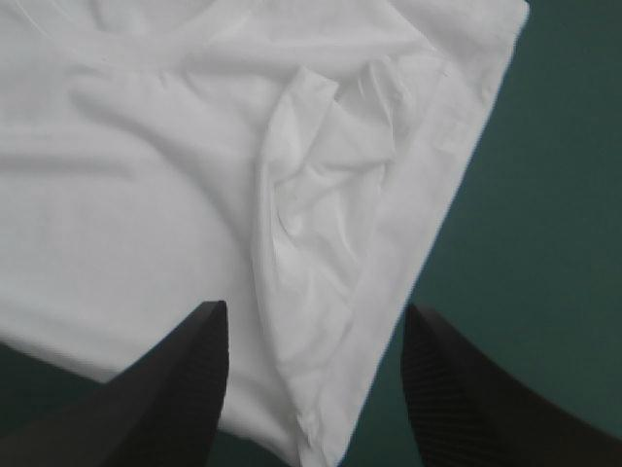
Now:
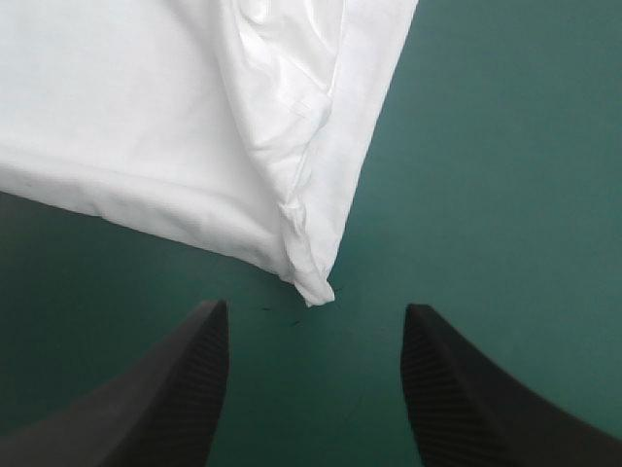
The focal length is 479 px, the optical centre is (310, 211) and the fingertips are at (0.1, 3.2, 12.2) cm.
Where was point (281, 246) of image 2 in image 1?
[295, 447]
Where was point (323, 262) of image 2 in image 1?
[334, 453]
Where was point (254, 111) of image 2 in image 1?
[281, 328]
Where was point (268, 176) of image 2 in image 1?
[289, 388]
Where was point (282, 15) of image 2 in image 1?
[315, 234]
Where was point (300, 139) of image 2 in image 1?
[322, 356]
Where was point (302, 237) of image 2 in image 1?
[315, 449]
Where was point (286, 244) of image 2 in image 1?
[299, 450]
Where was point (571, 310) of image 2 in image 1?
out of view
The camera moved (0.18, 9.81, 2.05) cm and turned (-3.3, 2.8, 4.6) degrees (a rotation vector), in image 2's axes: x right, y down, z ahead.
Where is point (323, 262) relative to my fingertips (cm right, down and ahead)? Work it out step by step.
Match in image 1: (334, 453)
Lens distortion: small
With the camera's turn undone = (334, 453) rotated by (3.3, -2.8, -4.6) degrees = (328, 417)
Shift in y = 417 - 262 = 155 px
Pixels from centre = 417 - 211 = 206 px
Depth = (focal length * move down - pixels from centre * move ahead) / shift = (479 * 9.81 - 206 * 2.05) / 155 = (4698.99 - 422.3) / 155 = 4276.69 / 155 = 27.6 cm
Right of the camera = (x - centre x) * depth / focal length = (323 - 310) * 27.6 / 479 = 0.7 cm
Down from the camera = (y - centre y) * depth / focal length = (262 - 211) * 27.6 / 479 = 2.9 cm
From the fingertips = (right, down, depth) - fingertips = (0.7, 2.9, 27.6) - (0.1, 3.2, 12.2) = (0.6, -0.3, 15.4) cm
Would the fingertips close on that exact spot? no
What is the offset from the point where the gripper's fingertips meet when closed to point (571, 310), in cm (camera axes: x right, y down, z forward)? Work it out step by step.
Match in image 1: out of view, so can't triangulate
Depth ~ 29.0 cm
Right of the camera = (x - centre x) * depth / focal length = (571 - 310) * 29.0 / 479 = 15.8 cm
Down from the camera = (y - centre y) * depth / focal length = (310 - 211) * 29.0 / 479 = 6.0 cm
From the fingertips = (right, down, depth) - fingertips = (15.8, 6.0, 29.0) - (0.1, 3.2, 12.2) = (15.7, 2.8, 16.8) cm
Would the fingertips close on that exact spot? no
